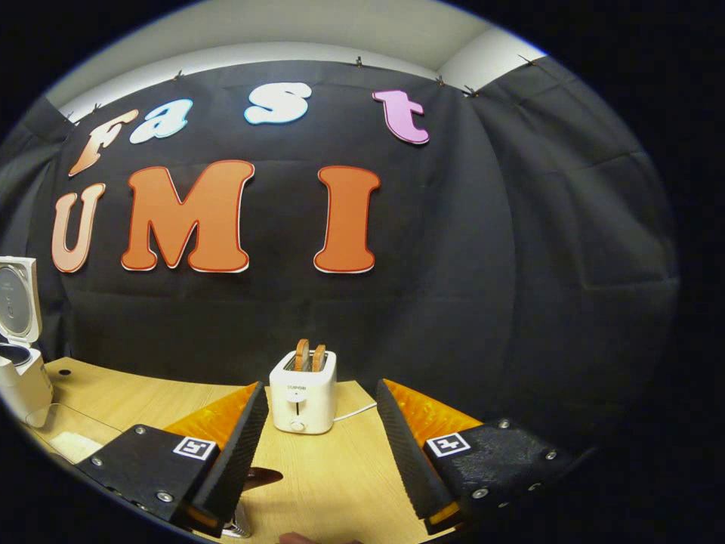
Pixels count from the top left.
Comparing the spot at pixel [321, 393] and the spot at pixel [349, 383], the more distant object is the spot at pixel [349, 383].
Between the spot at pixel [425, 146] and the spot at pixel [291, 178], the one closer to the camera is the spot at pixel [291, 178].
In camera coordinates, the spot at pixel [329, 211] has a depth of 600 millimeters.
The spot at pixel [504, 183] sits 737 millimeters from the camera.
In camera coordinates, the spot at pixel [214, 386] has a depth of 545 millimeters.
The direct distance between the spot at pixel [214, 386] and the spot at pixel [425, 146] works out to 1099 millimeters.
